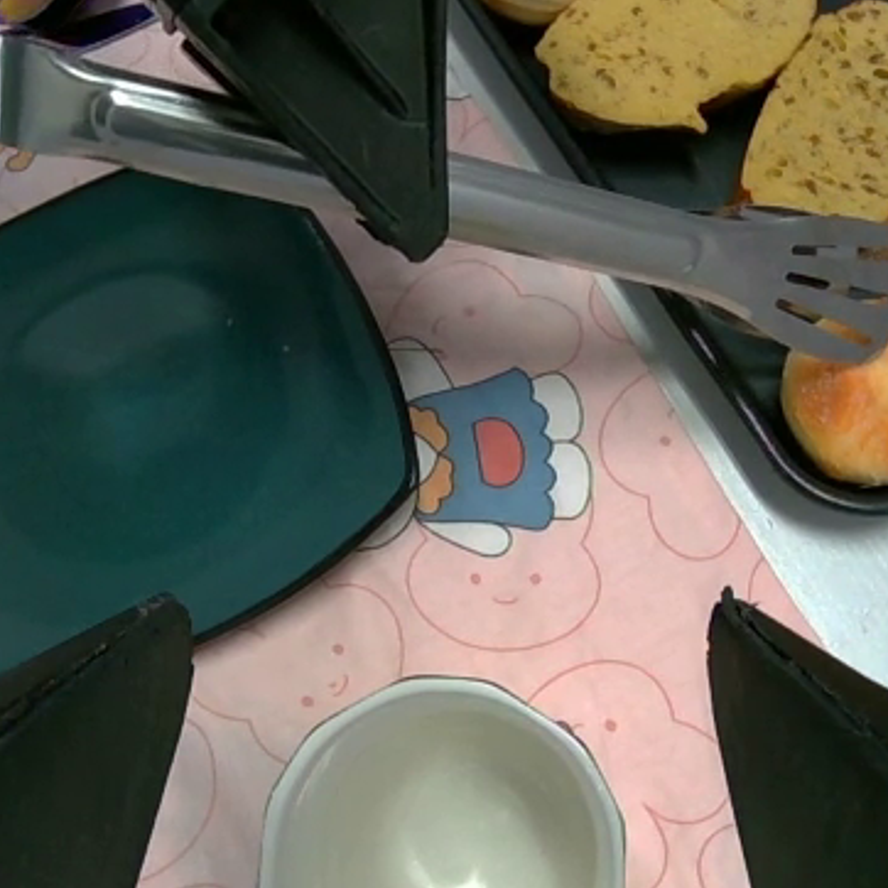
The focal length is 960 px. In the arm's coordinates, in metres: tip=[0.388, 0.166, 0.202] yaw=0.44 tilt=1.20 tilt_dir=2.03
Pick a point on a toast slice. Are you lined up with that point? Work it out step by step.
Toast slice: at (692, 23)
Spot straight below the gripper: (477, 685)
Offset right in the image ~ 0.075 m
Offset up in the image ~ 0.261 m
Image right, in the arm's axes = (cos(yaw), sin(yaw)) = (cos(0.44), sin(0.44)) = (0.905, 0.426)
Image up, in the arm's axes = (-sin(yaw), cos(yaw)) = (-0.426, 0.905)
Move = offset right * image right + offset up * image up = 0.075 * (0.905, 0.426) + 0.261 * (-0.426, 0.905) = (-0.043, 0.268) m
Goal = tip + move = (0.388, 0.166) + (-0.043, 0.268) = (0.345, 0.434) m
Length of the move = sqrt((-0.043)**2 + 0.268**2) = 0.271 m
Lined up (within 0.02 m)? 0.271 >= 0.02, so no
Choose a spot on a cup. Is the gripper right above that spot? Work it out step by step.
Cup: at (442, 862)
Spot straight below the gripper: (477, 685)
Offset right in the image ~ -0.016 m
Offset up in the image ~ -0.042 m
Image right, in the arm's axes = (cos(yaw), sin(yaw)) = (cos(0.44), sin(0.44)) = (0.905, 0.426)
Image up, in the arm's axes = (-sin(yaw), cos(yaw)) = (-0.426, 0.905)
Move = offset right * image right + offset up * image up = -0.016 * (0.905, 0.426) + (-0.042) * (-0.426, 0.905) = (0.003, -0.045) m
Goal = tip + move = (0.388, 0.166) + (0.003, -0.045) = (0.391, 0.121) m
Length of the move = sqrt(0.003**2 + (-0.045)**2) = 0.045 m
Lined up (within 0.02 m)? 0.045 >= 0.02, so no
